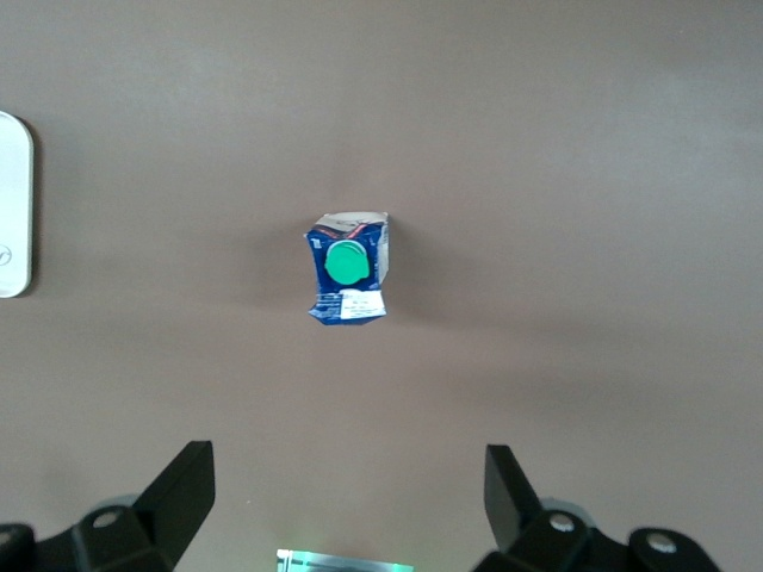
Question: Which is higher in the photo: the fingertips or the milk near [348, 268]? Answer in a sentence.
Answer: In the photo, the milk near [348, 268] appears higher than the fingertips.

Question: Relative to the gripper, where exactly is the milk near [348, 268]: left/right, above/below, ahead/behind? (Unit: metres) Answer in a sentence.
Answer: Relative to the jaws and in their own frame, the milk near [348, 268] is 0.014 meters to the left, 0.052 meters up and 0.192 meters forward.

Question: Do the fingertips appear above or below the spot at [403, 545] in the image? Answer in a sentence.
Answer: In the image, the fingertips are above the spot at [403, 545].

